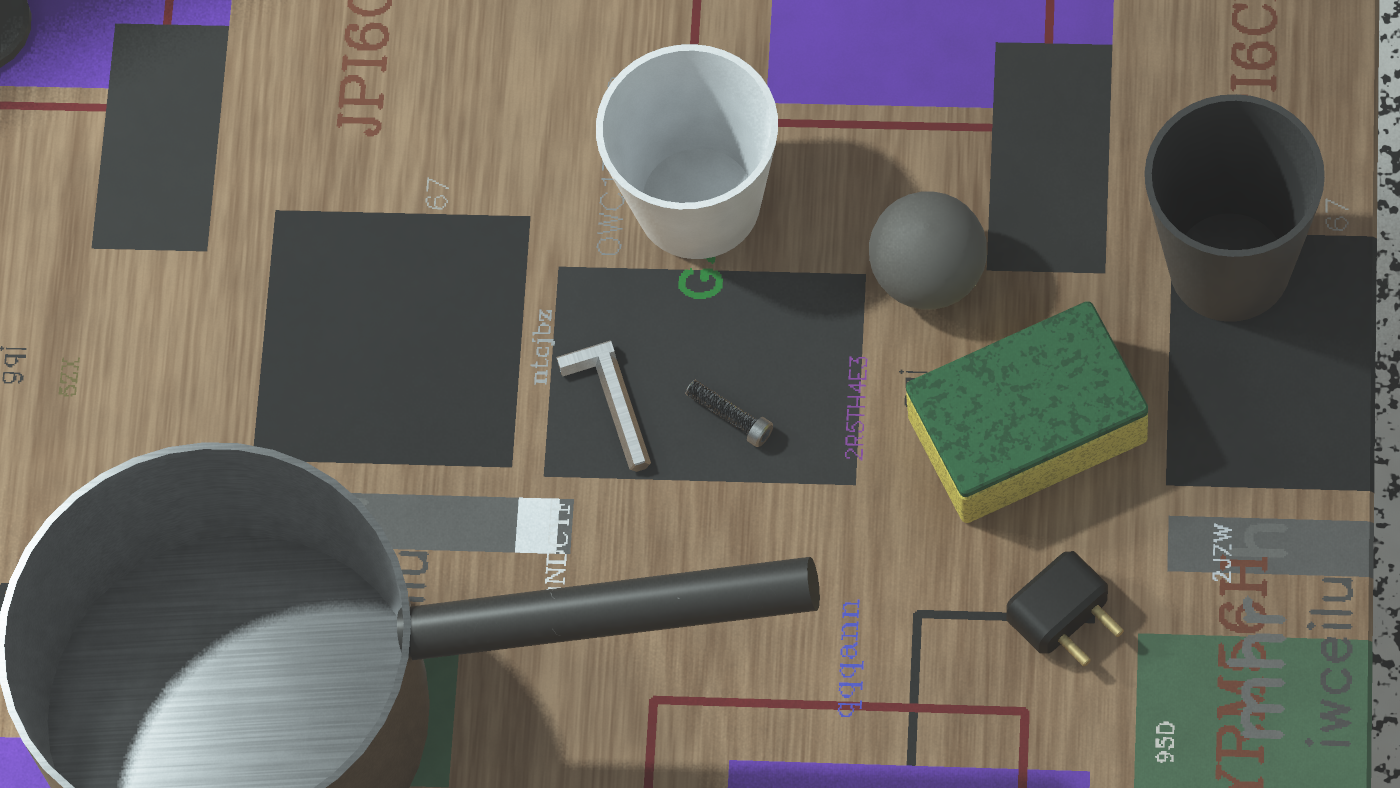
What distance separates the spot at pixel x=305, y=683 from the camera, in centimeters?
243 cm
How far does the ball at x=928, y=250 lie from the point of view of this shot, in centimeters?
244 cm
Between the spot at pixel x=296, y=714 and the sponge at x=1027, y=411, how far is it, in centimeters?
33 cm
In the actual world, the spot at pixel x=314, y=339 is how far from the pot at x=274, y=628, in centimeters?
14 cm
